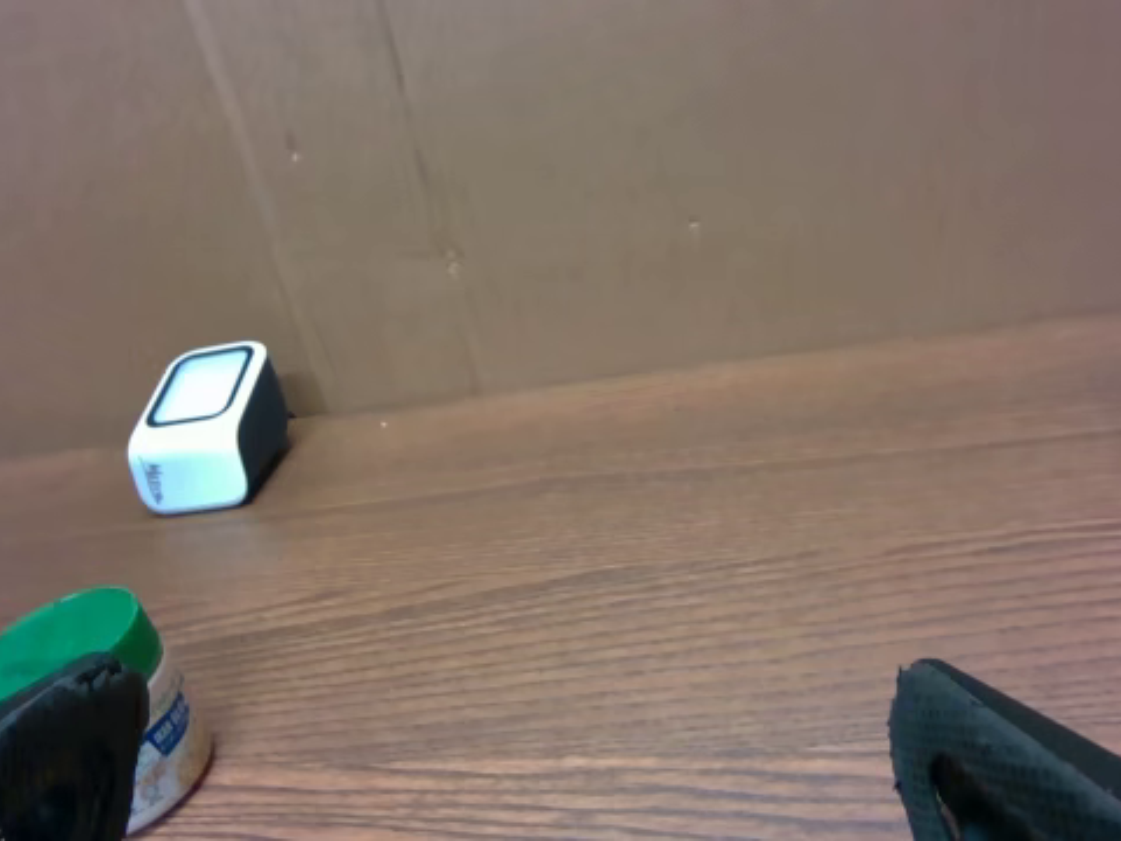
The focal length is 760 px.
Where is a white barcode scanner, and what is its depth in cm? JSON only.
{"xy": [209, 442], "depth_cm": 54.3}
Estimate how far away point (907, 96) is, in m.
0.513
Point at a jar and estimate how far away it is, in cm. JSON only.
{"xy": [89, 622], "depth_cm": 31.0}
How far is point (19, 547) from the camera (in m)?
0.576
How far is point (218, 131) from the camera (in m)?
0.594
